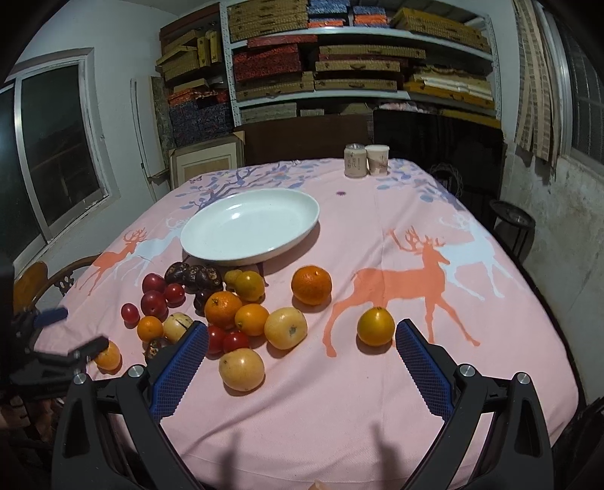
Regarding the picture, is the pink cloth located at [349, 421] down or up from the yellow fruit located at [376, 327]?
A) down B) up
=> A) down
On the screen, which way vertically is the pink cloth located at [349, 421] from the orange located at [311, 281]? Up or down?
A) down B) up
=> A) down
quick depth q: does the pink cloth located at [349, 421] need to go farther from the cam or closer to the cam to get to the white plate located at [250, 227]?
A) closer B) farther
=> B) farther
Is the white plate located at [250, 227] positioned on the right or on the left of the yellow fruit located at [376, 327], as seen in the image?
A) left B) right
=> A) left
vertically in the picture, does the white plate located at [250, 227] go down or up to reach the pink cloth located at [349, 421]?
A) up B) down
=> B) down
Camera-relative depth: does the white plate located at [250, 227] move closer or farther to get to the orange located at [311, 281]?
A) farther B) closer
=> B) closer
